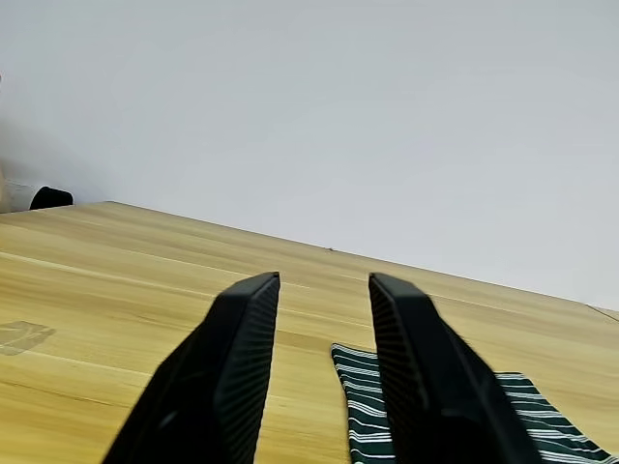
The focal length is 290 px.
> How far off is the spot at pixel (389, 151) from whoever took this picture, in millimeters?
746 millimeters.
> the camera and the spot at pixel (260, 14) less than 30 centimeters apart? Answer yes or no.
No.
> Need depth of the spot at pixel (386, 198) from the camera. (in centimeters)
78.4 centimeters.
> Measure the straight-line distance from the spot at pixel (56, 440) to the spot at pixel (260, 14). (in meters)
0.806 meters.
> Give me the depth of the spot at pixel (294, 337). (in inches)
15.4 inches.
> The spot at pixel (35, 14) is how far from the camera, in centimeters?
65.2 centimeters.
